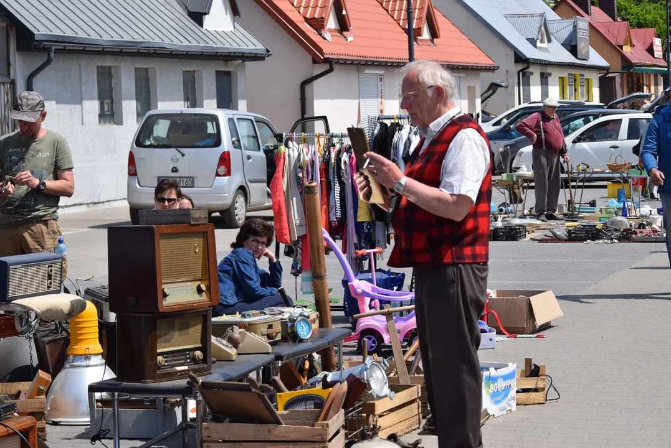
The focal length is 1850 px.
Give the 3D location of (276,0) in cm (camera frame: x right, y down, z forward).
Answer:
(-168, -634, 5228)

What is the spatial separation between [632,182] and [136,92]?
13.2 meters

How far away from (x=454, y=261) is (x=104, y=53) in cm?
3117

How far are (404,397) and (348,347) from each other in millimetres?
4763

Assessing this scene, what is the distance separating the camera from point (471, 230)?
321 inches

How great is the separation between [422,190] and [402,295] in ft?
23.6

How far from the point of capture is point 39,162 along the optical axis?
505 inches

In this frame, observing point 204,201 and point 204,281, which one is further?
point 204,201

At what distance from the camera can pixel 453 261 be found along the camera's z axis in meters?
8.10

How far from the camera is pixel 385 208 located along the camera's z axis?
842 cm

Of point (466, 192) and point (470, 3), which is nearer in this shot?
point (466, 192)

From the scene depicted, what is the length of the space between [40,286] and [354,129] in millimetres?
1858

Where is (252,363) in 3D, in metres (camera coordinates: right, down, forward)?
(-0.45, 0.74, 9.85)

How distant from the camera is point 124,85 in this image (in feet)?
132

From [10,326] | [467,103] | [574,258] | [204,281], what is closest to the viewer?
[204,281]

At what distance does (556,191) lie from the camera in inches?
1272

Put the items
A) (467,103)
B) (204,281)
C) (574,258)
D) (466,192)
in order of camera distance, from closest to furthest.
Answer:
(466,192) → (204,281) → (574,258) → (467,103)

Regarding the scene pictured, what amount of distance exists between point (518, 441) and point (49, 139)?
4.34 meters

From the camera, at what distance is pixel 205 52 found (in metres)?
43.2

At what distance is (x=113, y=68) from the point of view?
40081 millimetres

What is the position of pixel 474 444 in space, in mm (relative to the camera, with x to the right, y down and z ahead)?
(629, 1001, 8363)

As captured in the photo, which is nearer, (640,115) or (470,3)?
(640,115)

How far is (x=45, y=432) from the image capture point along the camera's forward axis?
1035 centimetres
